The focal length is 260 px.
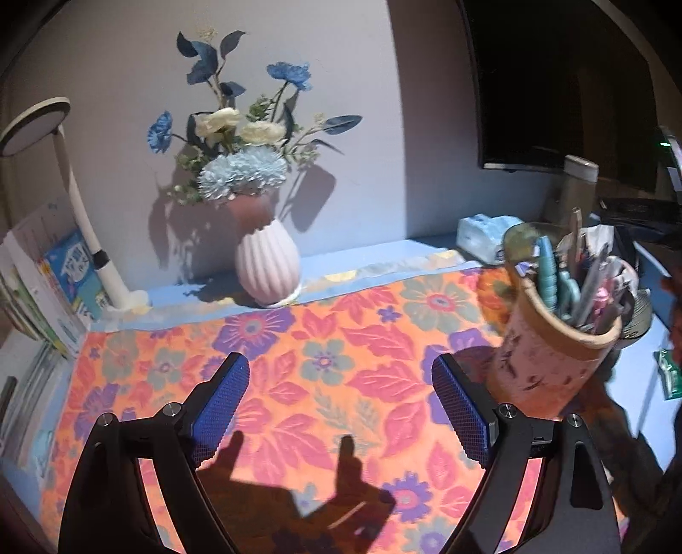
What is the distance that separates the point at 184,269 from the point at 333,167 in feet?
1.175

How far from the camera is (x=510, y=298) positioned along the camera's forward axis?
1.002ft

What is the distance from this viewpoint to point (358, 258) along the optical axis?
1.511 ft

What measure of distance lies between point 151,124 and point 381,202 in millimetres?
443

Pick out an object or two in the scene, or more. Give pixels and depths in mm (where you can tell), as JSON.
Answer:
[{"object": "desk lamp", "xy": [82, 213]}, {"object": "pen cup", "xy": [553, 344], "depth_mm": 124}, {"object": "floral cloth", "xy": [323, 366], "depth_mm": 276}]

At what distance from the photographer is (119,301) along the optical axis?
1.337 feet

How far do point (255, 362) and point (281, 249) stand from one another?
0.480 ft

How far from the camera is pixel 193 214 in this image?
0.417 metres

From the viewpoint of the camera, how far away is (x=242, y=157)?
0.253 m

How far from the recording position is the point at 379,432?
0.670 feet

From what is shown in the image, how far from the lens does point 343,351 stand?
11.38 inches

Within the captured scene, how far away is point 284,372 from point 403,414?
13.6 cm

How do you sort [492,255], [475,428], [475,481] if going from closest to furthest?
[475,428] → [475,481] → [492,255]

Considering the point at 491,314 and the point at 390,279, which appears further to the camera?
the point at 390,279

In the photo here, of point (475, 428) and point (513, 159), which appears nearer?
point (475, 428)

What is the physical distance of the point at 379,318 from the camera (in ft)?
1.050

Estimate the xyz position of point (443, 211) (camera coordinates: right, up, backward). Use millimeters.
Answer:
(207, 144, -473)

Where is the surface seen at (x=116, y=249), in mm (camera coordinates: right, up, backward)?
(-485, 77, -414)
